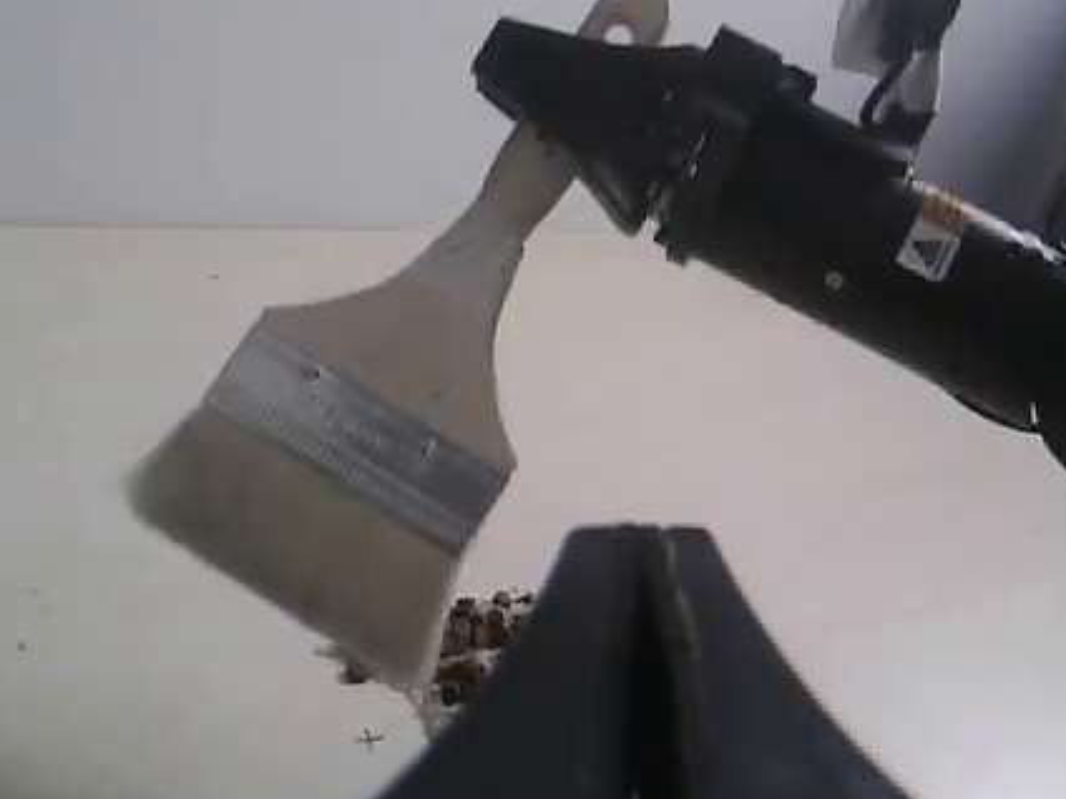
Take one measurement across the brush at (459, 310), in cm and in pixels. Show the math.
Actual span ≈ 13.7 cm
Edges: (266, 597), (565, 153)
Apparent span = √((565 - 266)² + (597 - 153)²) = 535 px
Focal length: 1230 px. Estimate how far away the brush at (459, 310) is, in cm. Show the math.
Depth = focal length × actual span / apparent span = 1230 × 13.7 / 535 = 31.5 cm
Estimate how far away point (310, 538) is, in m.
0.282
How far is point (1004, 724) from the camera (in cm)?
54.6
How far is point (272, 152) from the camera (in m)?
0.750
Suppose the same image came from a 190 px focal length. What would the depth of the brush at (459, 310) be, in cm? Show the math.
Depth = focal length × actual span / apparent span = 190 × 13.7 / 535 = 4.9 cm
